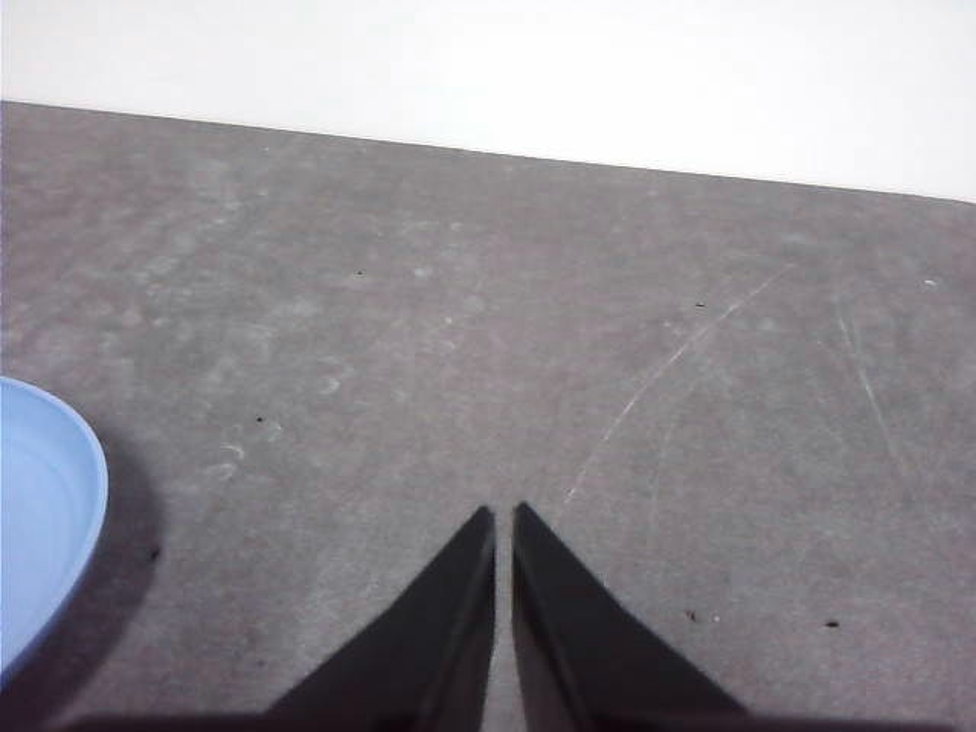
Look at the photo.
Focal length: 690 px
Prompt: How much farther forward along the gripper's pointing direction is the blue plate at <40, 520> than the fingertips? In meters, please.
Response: 0.11 m more.

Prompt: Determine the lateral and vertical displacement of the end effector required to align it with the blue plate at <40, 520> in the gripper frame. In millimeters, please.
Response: Move 170 mm left and 74 mm down.

